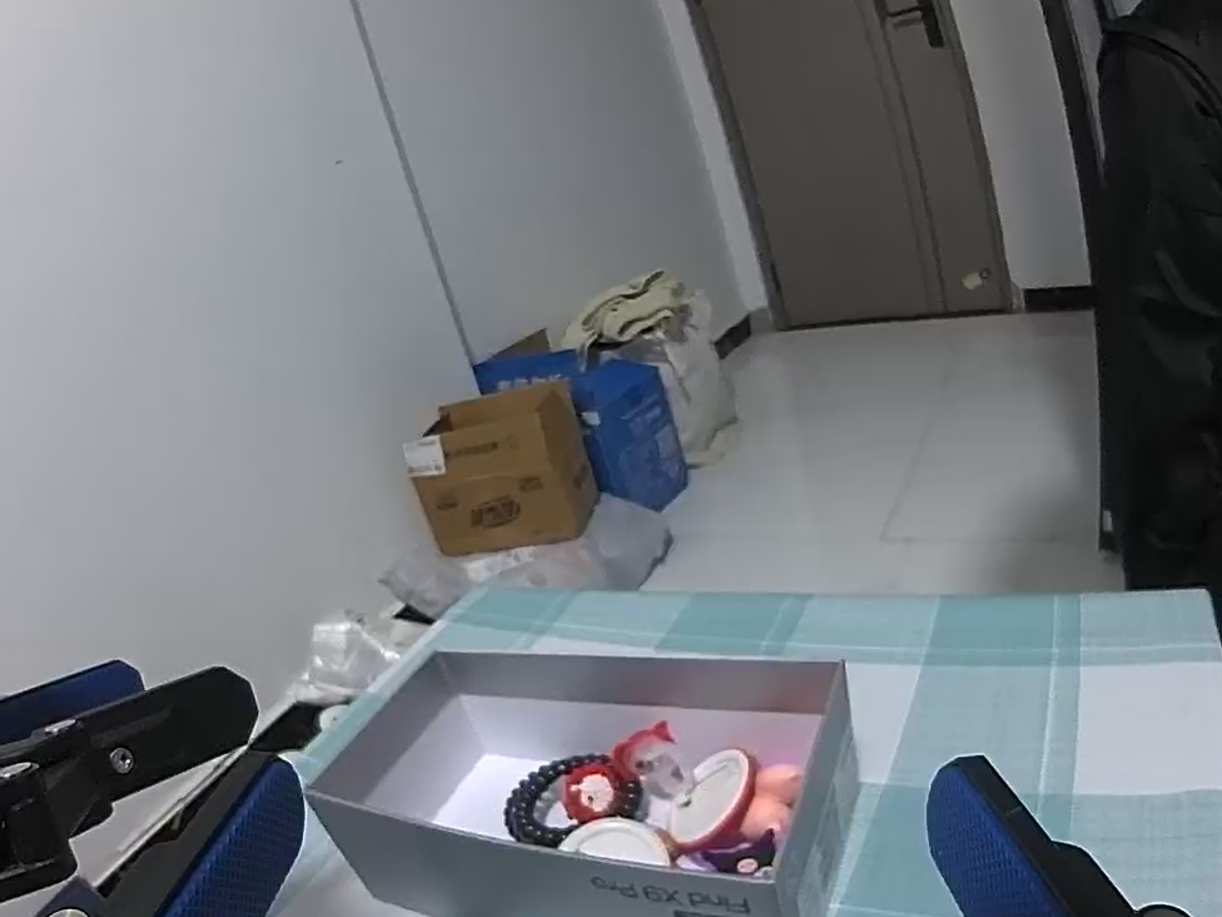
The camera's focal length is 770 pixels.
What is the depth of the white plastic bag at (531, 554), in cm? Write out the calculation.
True size ≈ 49.5 cm
Edge pixels: (384, 575), (669, 535)
Size in pixels = √((669 - 384)² + (575 - 535)²) = 288 px
Depth = focal length × true size / size in pixels = 770 × 49.5 / 288 = 132.3 cm
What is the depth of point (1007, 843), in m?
0.08
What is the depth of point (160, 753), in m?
0.13
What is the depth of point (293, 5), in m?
1.01
